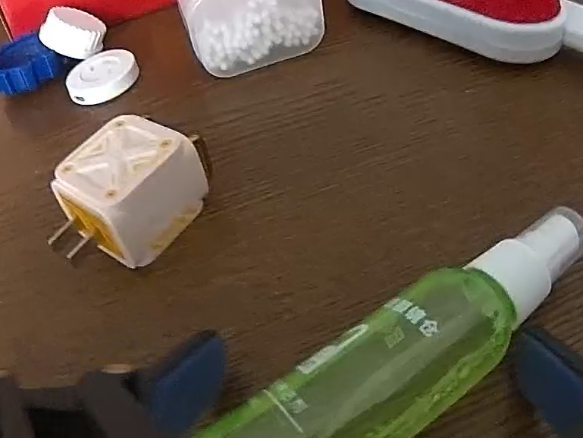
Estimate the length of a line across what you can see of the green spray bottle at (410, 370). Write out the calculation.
True span: about 3.1 cm
Edges: (371, 314), (440, 413)
Apparent span = sqrt((440 - 371)^2 + (413 - 314)^2) = 121 px
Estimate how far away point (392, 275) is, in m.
0.185
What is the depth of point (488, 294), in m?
0.145
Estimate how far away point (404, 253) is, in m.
0.191
